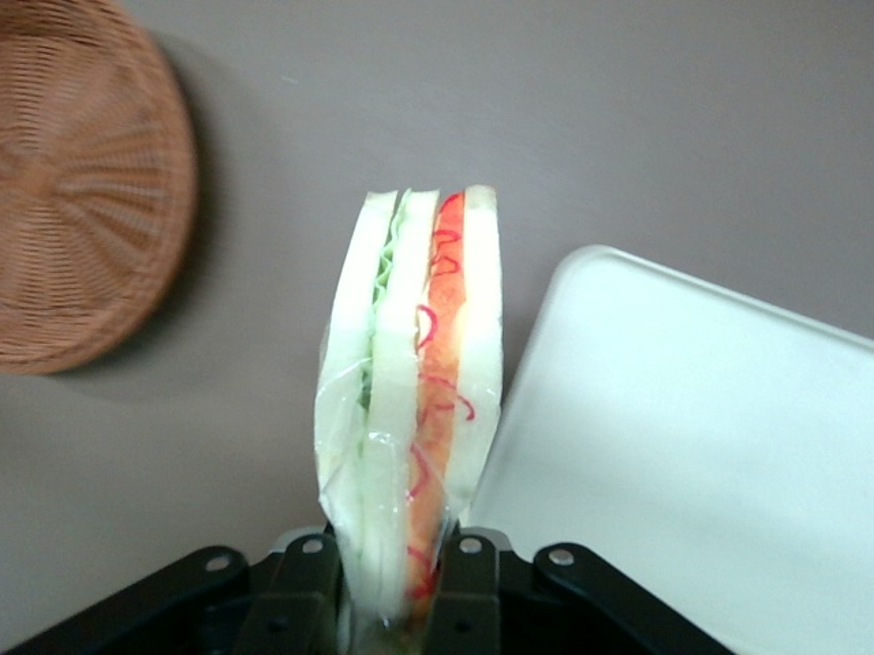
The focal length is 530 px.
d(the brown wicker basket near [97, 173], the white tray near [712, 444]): 20.2 inches
